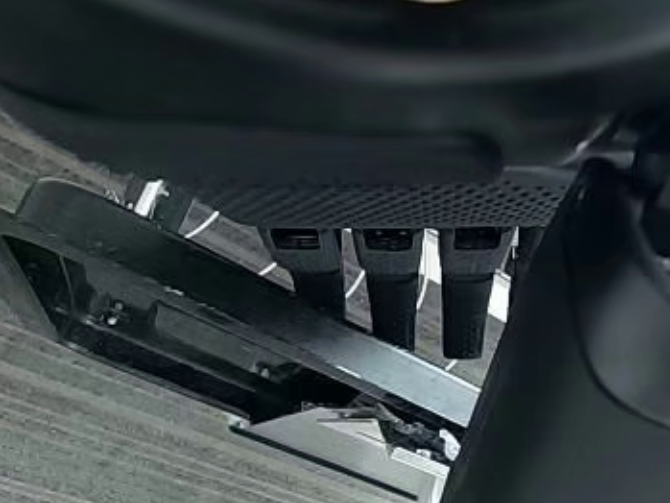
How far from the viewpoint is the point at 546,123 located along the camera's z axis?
51mm

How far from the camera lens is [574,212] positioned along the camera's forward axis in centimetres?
5.9

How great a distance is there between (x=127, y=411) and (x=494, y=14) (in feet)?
2.41

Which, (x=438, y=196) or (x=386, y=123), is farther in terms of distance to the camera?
(x=438, y=196)

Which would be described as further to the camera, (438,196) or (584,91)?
(438,196)

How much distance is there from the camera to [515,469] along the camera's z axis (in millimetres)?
61

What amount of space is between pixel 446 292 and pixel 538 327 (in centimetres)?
10.2

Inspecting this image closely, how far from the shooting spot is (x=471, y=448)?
0.07 metres

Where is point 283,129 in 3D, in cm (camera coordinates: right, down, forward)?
(-0.4, -1.1, 5.6)

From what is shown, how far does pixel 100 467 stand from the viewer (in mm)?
683

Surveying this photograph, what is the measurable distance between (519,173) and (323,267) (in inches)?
3.21

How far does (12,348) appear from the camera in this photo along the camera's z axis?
68.5cm

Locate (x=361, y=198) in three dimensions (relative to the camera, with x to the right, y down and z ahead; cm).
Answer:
(0.4, -0.8, 9.4)

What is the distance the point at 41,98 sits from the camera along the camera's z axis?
5.9 centimetres

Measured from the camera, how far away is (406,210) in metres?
0.09

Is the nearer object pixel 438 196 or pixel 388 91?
pixel 388 91

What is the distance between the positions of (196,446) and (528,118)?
73.7 cm

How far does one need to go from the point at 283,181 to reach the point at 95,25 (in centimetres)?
2.3

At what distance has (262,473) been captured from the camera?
734 mm

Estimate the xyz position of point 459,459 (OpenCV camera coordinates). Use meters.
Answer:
(0.016, 0.028, 0.073)

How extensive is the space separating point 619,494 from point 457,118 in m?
0.04
